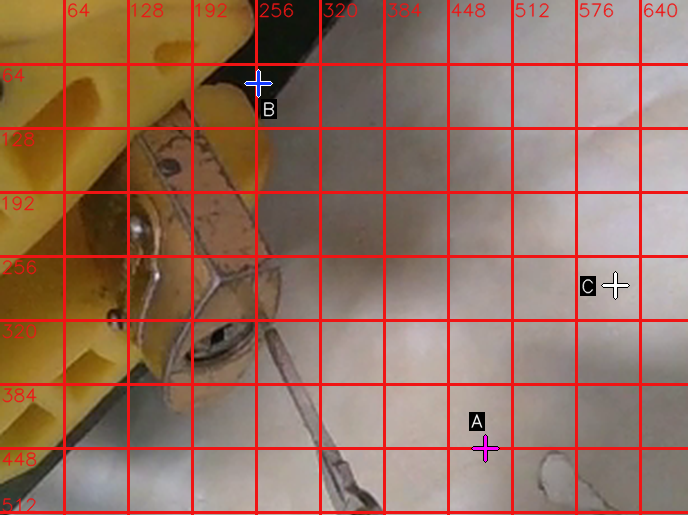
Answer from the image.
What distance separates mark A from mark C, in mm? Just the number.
27
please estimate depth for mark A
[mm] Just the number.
115
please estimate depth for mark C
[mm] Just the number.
108
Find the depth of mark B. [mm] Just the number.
166
